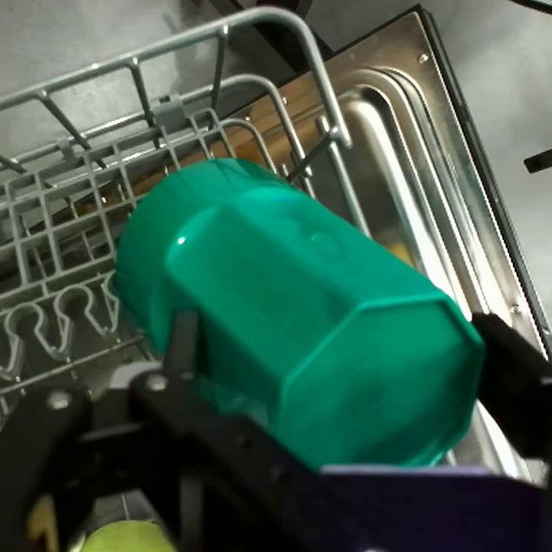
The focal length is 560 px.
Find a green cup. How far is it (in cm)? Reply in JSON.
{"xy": [346, 349], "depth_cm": 13.9}
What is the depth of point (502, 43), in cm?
100.7
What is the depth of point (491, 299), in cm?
38.6
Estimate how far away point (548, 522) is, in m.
0.07
